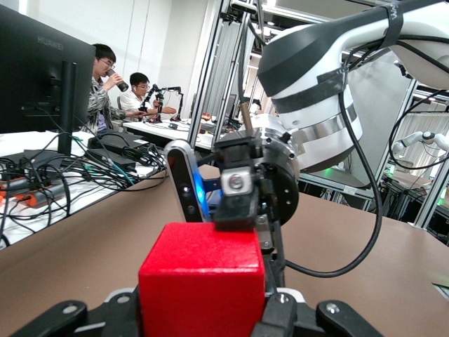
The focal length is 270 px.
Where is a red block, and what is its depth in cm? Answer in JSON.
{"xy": [201, 274], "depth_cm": 10.4}
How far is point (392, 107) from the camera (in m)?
2.185
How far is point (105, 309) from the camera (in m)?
0.109
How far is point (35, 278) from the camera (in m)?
0.423
